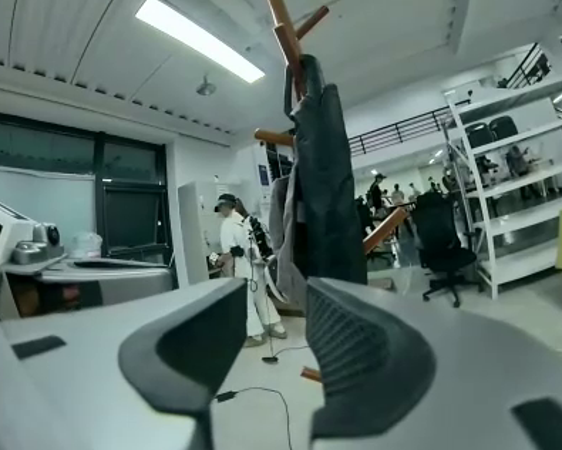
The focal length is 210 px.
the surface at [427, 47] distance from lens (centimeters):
161.9
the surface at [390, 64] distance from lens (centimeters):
193.4
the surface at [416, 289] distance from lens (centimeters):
216.6
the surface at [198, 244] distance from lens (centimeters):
231.4
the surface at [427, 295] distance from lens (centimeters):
193.6
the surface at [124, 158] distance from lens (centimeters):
225.2
